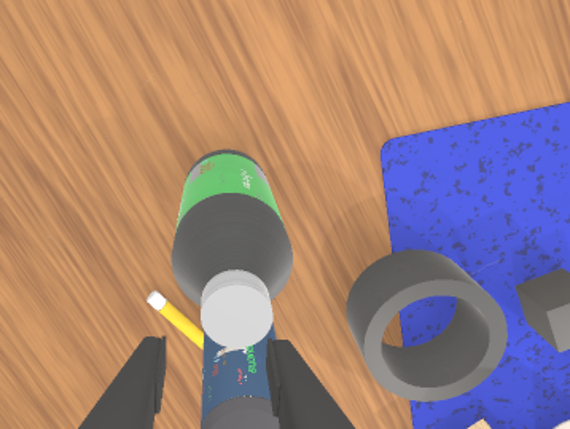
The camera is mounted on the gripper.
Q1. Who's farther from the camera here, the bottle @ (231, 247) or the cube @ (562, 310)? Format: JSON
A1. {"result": "cube"}

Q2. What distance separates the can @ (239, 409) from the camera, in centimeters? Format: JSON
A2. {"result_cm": 26.5}

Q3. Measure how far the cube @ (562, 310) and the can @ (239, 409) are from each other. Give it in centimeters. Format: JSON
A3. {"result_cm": 25.4}

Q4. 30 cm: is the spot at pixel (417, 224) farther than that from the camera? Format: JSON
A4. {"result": true}

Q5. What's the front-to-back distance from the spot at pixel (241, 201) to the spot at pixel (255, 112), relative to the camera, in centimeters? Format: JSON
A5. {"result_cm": 9.9}

